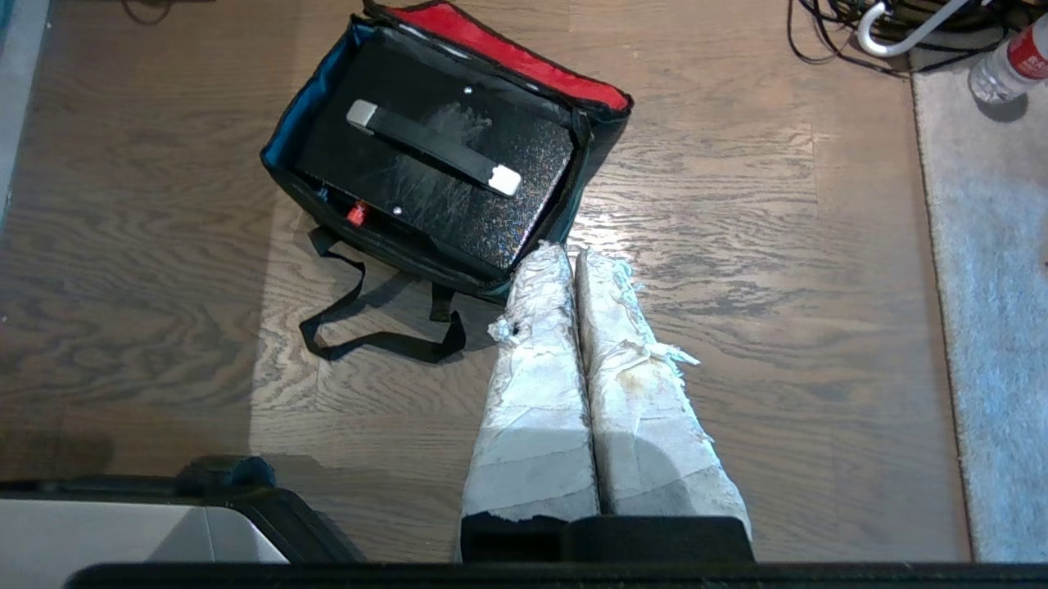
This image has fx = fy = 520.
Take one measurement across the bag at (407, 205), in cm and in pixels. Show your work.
Physical size ≈ 45.0 cm
Edges: (327, 358), (497, 35)
Apparent size = √((497 - 327)² + (358 - 35)²) = 365 px
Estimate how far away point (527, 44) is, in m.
0.682
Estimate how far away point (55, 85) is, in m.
0.683
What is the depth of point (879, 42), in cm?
65.7
